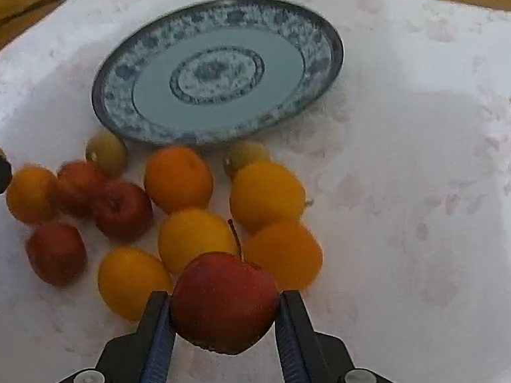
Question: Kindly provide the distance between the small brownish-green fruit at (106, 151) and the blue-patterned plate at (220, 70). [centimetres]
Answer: 10.6cm

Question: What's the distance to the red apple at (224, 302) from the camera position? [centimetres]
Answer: 10.6cm

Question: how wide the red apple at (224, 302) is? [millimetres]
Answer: 29mm

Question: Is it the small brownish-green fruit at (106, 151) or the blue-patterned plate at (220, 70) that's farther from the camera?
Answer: the blue-patterned plate

